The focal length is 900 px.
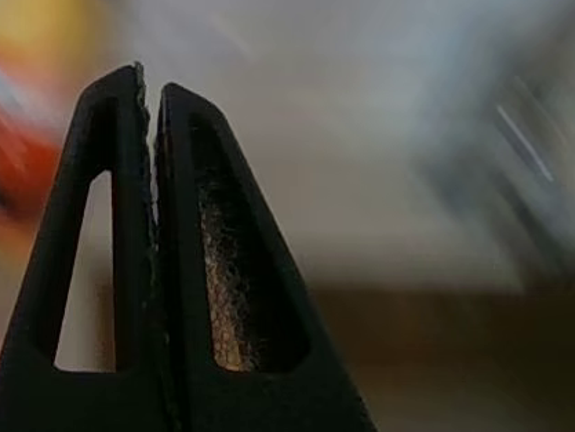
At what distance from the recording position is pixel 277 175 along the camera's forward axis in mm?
609

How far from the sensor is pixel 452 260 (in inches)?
24.23

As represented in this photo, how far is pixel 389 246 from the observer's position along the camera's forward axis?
60.3 cm

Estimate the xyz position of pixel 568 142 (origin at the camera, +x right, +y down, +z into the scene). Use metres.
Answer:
(0.189, -0.053, 0.694)

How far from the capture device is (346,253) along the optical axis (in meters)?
0.594

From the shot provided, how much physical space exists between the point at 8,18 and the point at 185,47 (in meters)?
0.213

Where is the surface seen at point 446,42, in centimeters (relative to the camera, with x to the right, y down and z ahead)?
(9.7, -11.1, 60.8)

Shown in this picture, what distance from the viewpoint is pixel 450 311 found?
0.706m

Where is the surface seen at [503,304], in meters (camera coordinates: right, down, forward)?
(0.147, 0.061, 0.709)

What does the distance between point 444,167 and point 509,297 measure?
4.51 inches

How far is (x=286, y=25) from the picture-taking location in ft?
1.855

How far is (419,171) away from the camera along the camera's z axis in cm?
64.2

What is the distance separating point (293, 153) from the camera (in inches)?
24.63

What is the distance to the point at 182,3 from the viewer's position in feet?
1.743
